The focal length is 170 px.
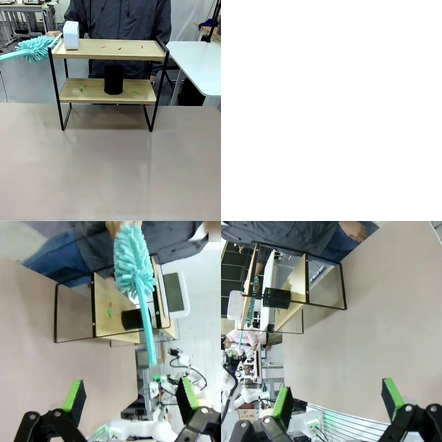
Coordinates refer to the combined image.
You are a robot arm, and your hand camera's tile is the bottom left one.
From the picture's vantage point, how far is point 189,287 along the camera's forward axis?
9.856 feet

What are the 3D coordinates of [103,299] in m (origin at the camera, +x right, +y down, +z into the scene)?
(-0.023, -0.100, 0.517)

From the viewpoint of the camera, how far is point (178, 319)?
11.411 feet

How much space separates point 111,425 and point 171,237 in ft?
3.733

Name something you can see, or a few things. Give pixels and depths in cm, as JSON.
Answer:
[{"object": "shelf", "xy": [112, 329], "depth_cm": 54.3}]

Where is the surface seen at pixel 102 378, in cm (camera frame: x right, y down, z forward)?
(-3.9, 21.9, 76.3)

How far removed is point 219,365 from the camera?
2905 millimetres

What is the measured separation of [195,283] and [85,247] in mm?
2729

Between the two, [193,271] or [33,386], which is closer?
[33,386]

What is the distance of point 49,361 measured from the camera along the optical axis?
49.4 cm

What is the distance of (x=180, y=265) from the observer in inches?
93.68

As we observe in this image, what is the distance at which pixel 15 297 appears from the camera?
1.316 feet

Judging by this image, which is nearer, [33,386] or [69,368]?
[33,386]

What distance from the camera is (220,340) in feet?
9.700

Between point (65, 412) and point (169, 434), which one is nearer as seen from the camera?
point (65, 412)

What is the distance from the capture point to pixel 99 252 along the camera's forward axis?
77.9cm

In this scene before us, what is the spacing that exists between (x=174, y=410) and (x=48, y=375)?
12.186 ft

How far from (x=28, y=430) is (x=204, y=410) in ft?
0.340
